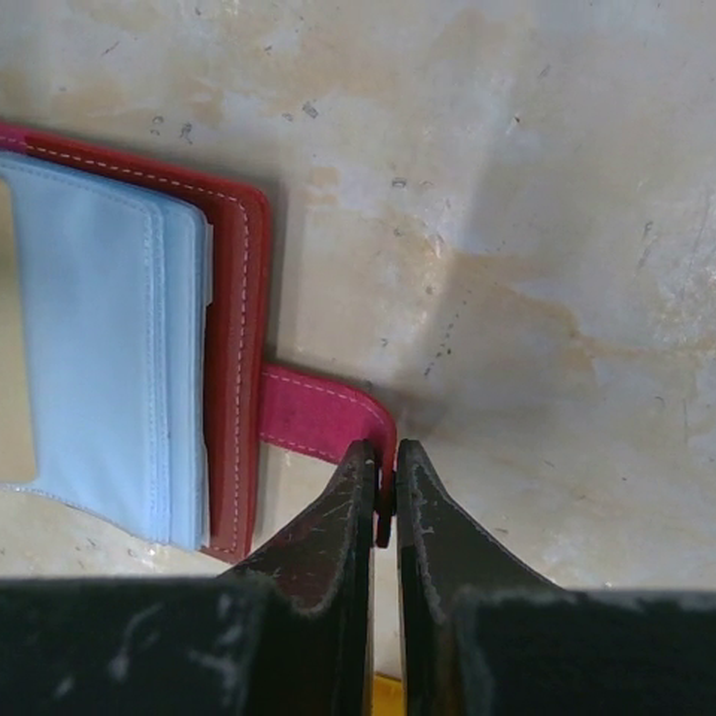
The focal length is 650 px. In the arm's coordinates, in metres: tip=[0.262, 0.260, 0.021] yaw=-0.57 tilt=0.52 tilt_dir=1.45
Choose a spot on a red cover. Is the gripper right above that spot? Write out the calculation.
Red cover: at (308, 413)
Where the gripper would land: (398, 436)
Gap right in the picture ≈ -0.021 m
Gap up in the picture ≈ 0.005 m
Picture right, in the arm's axes = (cos(yaw), sin(yaw)) = (cos(-0.57), sin(-0.57)) = (0.842, -0.540)
Picture up, in the arm's axes = (-sin(yaw), cos(yaw)) = (0.540, 0.842)
Move = gap right × picture right + gap up × picture up = -0.021 × (0.842, -0.540) + 0.005 × (0.540, 0.842) = (-0.015, 0.016) m
New position = tip + move = (0.262, 0.260) + (-0.015, 0.016) = (0.247, 0.276) m
Distance to move = √((-0.015)² + 0.016²) = 0.022 m
Lined up (within 0.02 m)? 0.022 ≥ 0.02, so no
